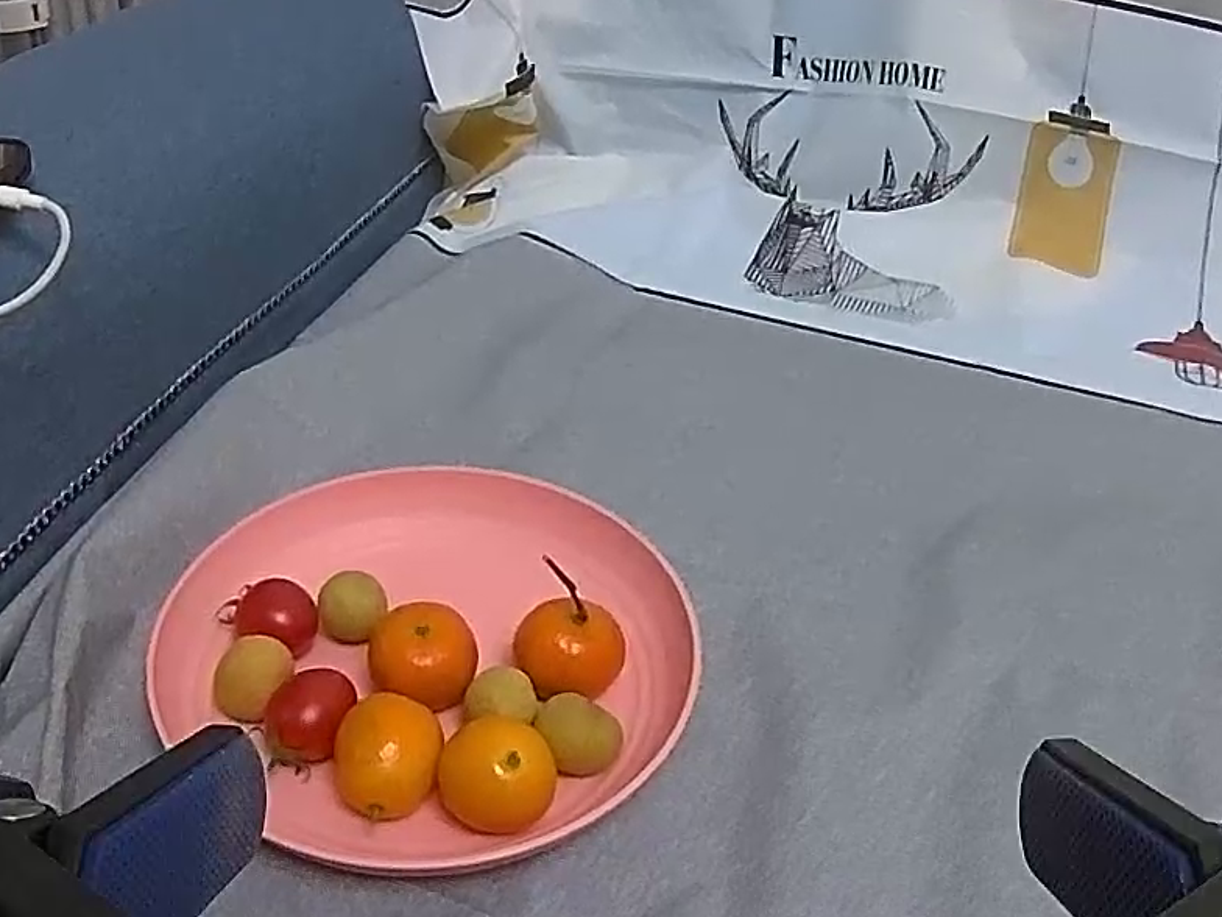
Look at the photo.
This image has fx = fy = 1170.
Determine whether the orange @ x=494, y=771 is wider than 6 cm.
no
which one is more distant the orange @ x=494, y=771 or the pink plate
pink plate
